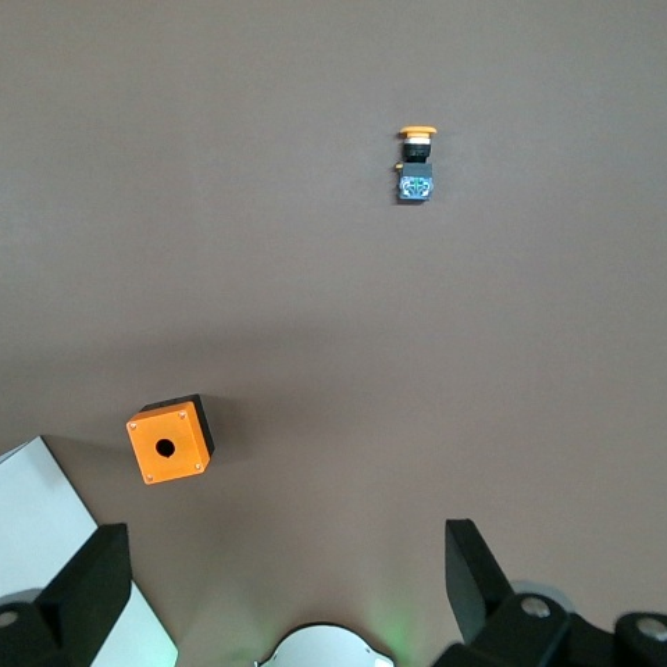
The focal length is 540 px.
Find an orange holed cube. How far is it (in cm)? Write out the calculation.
Position in the image: (170, 434)
Endpoints: (134, 450), (208, 429)
Span in pixels = √((208 − 134)² + (450 − 429)²) = 77 px
Physical span ≈ 8.5 cm
Depth = focal length × physical span ÷ span in pixels = 540 × 8.5 ÷ 77 = 59.6 cm
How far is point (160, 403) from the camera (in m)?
0.659
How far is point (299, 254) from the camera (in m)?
0.627
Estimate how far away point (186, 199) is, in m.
0.618
